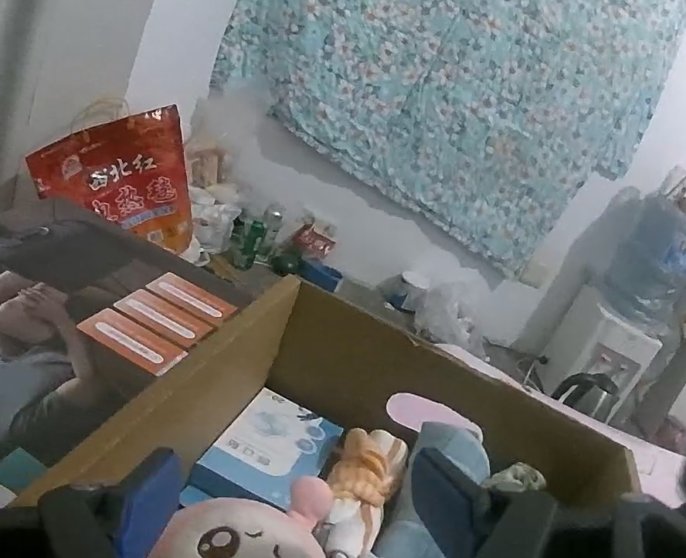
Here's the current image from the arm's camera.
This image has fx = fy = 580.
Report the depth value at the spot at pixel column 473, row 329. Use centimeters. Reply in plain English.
The distance from the camera to the spot at pixel column 473, row 329 is 194.5 cm.
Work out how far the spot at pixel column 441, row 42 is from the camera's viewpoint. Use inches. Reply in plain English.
In this image, the depth of the spot at pixel column 441, row 42 is roughly 66.9 in.
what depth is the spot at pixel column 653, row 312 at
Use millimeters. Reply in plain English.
The z-distance from the camera to the spot at pixel column 653, row 312 is 1691 mm.
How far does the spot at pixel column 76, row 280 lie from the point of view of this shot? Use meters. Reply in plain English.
The spot at pixel column 76, row 280 has a depth from the camera of 0.599 m.
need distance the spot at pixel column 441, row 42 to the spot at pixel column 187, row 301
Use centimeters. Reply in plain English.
The spot at pixel column 441, row 42 and the spot at pixel column 187, row 301 sit about 139.0 cm from each other.
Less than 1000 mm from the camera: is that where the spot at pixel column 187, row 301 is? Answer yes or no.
Yes.
